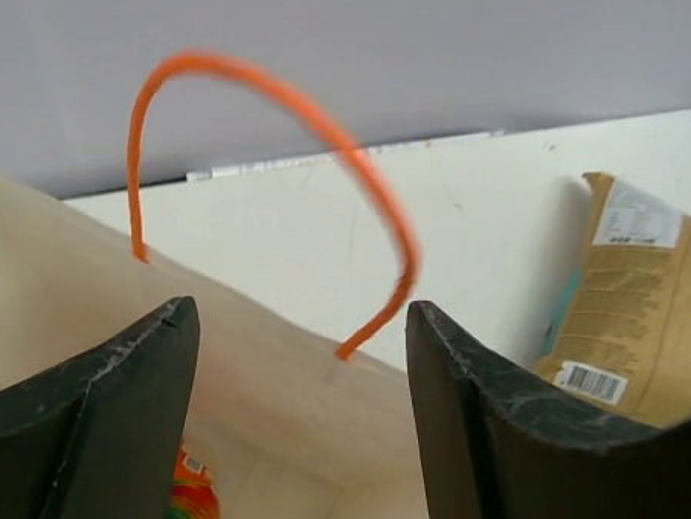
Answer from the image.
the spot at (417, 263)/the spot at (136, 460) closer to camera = spot at (136, 460)
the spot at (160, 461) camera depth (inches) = 4.6
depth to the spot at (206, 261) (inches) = 18.9
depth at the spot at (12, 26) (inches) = 12.7
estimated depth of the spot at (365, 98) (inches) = 19.4
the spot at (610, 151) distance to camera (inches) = 24.6
